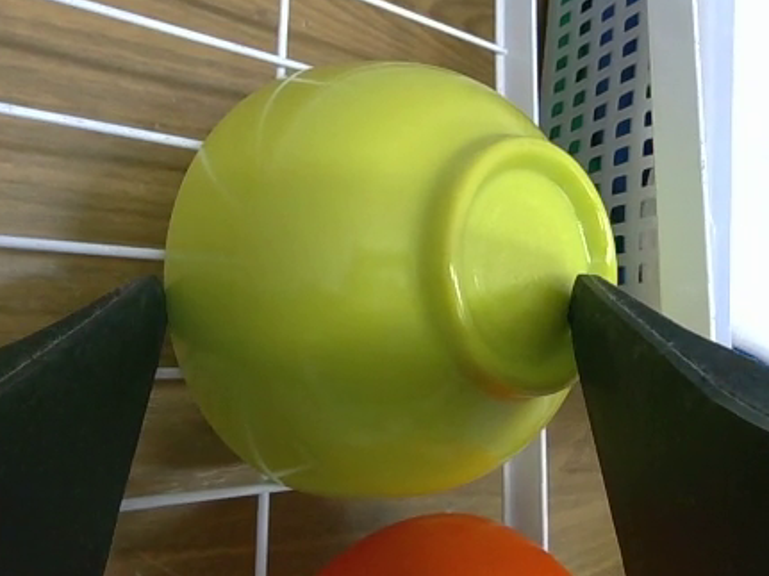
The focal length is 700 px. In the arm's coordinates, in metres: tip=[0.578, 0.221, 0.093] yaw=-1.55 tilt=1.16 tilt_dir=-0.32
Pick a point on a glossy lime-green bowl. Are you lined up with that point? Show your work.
Glossy lime-green bowl: at (380, 243)
Going straight down, the gripper lands at: (363, 294)
Gap right in the image ≈ -0.015 m (measured in the arm's xy plane; from this camera angle, the point appears right of the landing spot)
Gap up in the image ≈ 0.007 m
Image right, in the arm's axes = (cos(yaw), sin(yaw)) = (cos(-1.55), sin(-1.55)) = (0.021, -1.000)
Image up, in the arm's axes = (-sin(yaw), cos(yaw)) = (1.000, 0.021)
Move = gap right × image right + gap up × image up = -0.015 × (0.021, -1.000) + 0.007 × (1.000, 0.021) = (0.007, 0.015) m
Goal = tip + move = (0.578, 0.221) + (0.007, 0.015) = (0.585, 0.236) m
Distance to move = √(0.007² + 0.015²) = 0.017 m
Lined up (within 0.02 m)? 0.017 < 0.02, so yes
